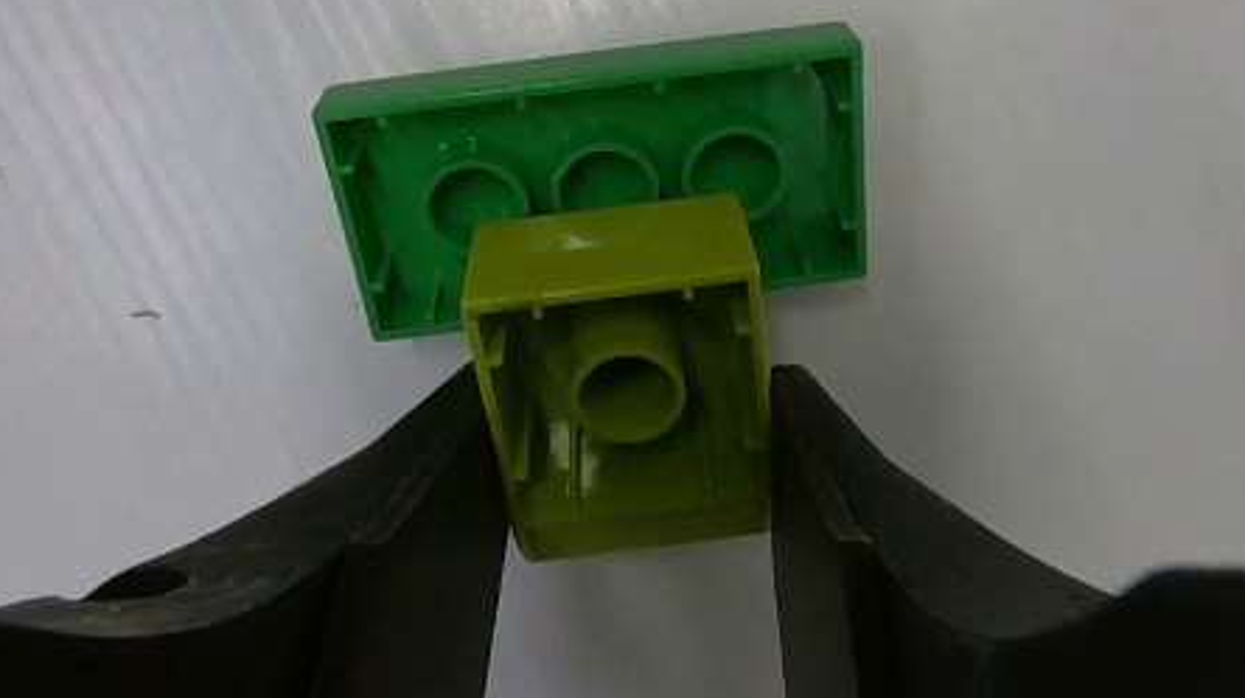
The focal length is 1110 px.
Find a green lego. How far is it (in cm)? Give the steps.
Location: (612, 320)
Edges: (601, 212), (643, 545)
Span in pixels = √((643 − 601)² + (545 − 212)²) = 336 px
Actual span ≈ 4.1 cm
Depth = focal length × actual span ÷ span in pixels = 1110 × 4.1 ÷ 336 = 13.5 cm
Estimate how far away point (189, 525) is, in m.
0.156
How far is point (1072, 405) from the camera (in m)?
0.157
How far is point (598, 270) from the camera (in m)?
0.120
